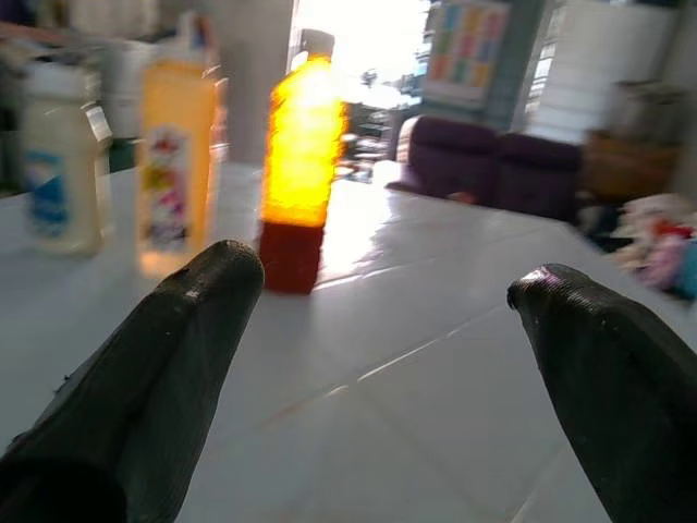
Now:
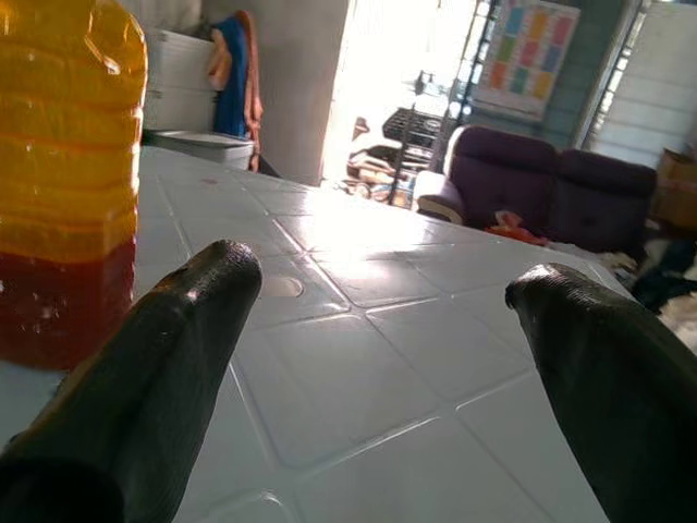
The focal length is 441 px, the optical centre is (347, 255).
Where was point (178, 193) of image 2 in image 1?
[245, 191]
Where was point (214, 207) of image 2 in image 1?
hidden
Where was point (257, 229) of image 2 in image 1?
hidden
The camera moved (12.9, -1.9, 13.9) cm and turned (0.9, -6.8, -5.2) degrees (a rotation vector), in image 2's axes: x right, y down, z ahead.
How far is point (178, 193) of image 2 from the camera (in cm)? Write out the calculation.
In image 1: (245, 191)
Lens distortion: small
Corrected for the turn = (245, 191) rotated by (-0.9, 6.8, 5.2) degrees = (305, 193)
Parallax in x = 305 − 178 = 127 px
Pixels from centre = 305 − 347 = -42 px
Depth = (focal length × move right − pixels from centre × move ahead) / parallax = (441 × 12.9 − (-42) × 13.9) / 127 = (5688.9 − (-583.8)) / 127 = 6272.7 / 127 = 49.4 cm
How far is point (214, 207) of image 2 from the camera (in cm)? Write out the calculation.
In image 1: hidden, so can't triangulate
Depth ≈ 48.0 cm
